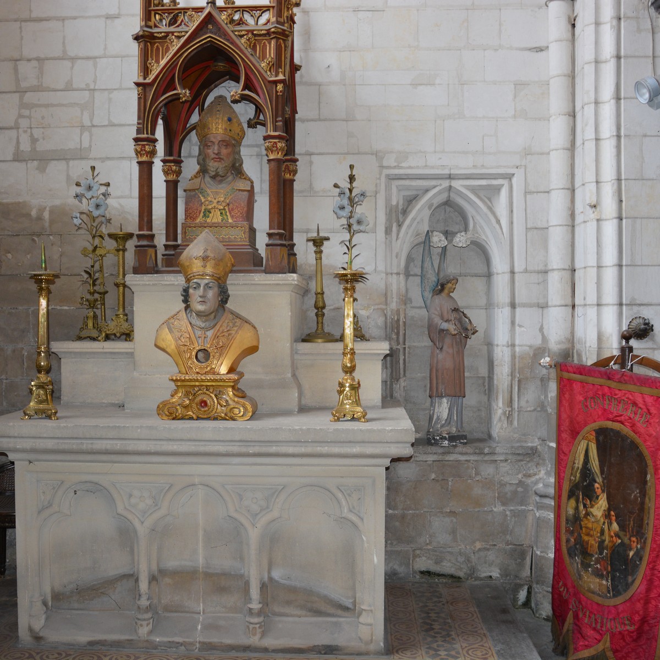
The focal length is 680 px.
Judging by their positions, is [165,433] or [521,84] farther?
[521,84]

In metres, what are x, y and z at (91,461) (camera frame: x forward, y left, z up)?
(3.80, 1.33, -0.73)

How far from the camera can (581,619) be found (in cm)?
392

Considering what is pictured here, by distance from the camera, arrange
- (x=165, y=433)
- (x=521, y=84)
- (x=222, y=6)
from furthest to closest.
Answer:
(x=521, y=84) → (x=222, y=6) → (x=165, y=433)

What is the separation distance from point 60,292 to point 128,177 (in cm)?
105

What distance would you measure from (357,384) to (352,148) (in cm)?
216

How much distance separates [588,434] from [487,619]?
1473 millimetres

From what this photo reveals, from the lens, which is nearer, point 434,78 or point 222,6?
point 222,6

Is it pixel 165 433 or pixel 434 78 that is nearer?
pixel 165 433

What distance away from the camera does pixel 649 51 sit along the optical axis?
4496mm

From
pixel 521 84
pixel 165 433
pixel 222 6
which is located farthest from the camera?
pixel 521 84

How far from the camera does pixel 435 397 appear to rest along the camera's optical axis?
5156mm

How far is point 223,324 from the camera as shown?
3969mm

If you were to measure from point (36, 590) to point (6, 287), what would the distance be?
2.53 meters

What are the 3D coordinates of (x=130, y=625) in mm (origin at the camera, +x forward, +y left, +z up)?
(3887, 1134, -1677)

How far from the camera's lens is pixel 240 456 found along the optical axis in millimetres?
3727

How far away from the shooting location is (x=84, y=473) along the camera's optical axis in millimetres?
3848

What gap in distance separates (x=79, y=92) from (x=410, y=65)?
2.56 metres

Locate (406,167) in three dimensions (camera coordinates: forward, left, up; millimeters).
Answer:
(5191, -581, 1232)

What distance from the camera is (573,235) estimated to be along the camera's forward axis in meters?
4.98

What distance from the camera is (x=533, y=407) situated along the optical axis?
5.20 meters

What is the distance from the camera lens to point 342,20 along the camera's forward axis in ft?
17.1

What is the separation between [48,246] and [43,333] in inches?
62.2
